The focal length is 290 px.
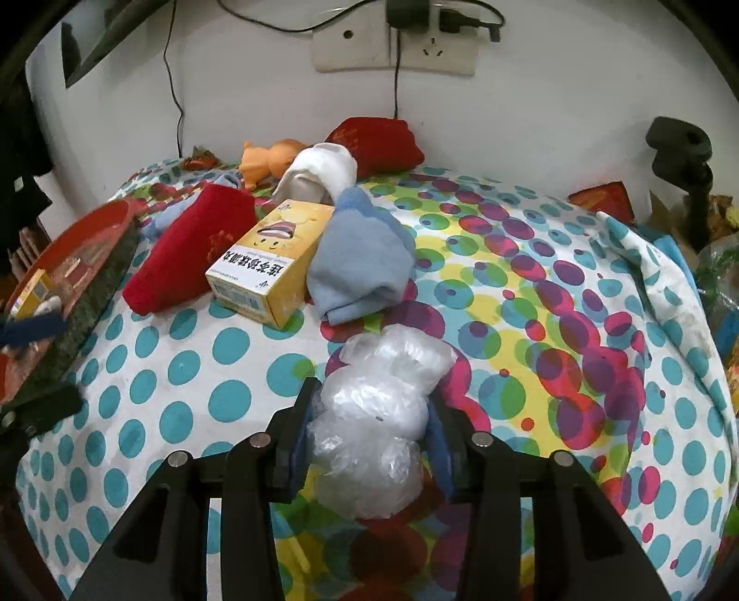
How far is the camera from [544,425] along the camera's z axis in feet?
0.364

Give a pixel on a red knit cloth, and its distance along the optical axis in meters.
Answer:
(184, 249), 0.141 meters

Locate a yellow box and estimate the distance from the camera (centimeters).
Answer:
[270, 258], 14.8 centimeters

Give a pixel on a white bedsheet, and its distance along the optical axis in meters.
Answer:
[184, 370], 0.138 meters

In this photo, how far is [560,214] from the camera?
0.229 meters

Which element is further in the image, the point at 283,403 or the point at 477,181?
the point at 477,181

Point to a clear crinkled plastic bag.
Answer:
[383,393]

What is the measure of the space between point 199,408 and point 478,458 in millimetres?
132

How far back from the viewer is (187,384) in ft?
0.435

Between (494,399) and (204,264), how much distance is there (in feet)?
0.585

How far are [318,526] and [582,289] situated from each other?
217 millimetres

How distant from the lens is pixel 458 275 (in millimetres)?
176

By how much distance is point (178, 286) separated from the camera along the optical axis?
14.6cm

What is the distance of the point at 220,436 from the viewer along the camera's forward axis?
115 mm

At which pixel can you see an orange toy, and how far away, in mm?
[273,159], 247 mm

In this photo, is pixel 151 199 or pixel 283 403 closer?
pixel 283 403

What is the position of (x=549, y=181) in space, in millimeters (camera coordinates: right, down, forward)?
(202, -148, 246)

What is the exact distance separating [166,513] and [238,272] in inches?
4.91

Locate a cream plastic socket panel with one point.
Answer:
(393, 55)

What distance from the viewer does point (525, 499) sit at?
89 mm

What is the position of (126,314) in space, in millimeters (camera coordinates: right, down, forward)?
(-195, 0, 167)

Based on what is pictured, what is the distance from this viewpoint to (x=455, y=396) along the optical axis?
0.412 feet

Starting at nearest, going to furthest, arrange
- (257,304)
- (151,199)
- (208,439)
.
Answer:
(208,439) < (257,304) < (151,199)
